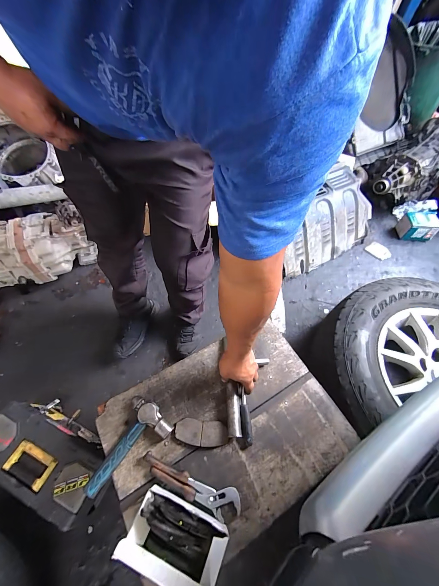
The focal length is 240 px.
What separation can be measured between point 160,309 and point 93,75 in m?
0.90

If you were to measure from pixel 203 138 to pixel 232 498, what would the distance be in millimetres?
638

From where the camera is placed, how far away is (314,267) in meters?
1.21

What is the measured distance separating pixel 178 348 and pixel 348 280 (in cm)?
90.5

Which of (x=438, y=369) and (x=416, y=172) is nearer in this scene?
(x=438, y=369)

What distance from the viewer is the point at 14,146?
3.673 feet

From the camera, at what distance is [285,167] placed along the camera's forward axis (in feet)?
0.60

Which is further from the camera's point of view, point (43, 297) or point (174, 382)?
point (43, 297)

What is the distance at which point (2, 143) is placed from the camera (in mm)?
1104

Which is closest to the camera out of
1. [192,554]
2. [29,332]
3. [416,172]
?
[192,554]

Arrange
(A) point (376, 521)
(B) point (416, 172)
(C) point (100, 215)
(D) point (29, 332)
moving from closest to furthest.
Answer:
(A) point (376, 521), (C) point (100, 215), (D) point (29, 332), (B) point (416, 172)

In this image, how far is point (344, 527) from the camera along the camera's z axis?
0.24 meters

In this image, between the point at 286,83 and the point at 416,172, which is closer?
the point at 286,83

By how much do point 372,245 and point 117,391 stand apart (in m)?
1.47

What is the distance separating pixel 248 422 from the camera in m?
0.56

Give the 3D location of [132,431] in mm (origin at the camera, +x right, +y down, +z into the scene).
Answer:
(-198, 314, 540)

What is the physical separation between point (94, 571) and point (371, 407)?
88.5 centimetres

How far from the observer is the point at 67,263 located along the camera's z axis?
3.403ft

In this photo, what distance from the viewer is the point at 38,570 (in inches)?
24.01

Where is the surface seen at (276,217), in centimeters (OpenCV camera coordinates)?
(6.0, -7.8, 24.7)

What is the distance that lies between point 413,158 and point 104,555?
6.836 ft

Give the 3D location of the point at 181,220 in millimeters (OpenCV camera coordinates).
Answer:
(-82, -157, 516)

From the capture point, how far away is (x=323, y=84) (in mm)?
142
